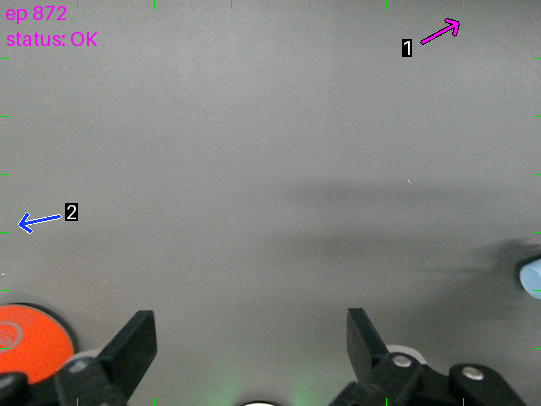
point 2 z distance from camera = 0.545m
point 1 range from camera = 0.451m
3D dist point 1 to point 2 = 0.744m
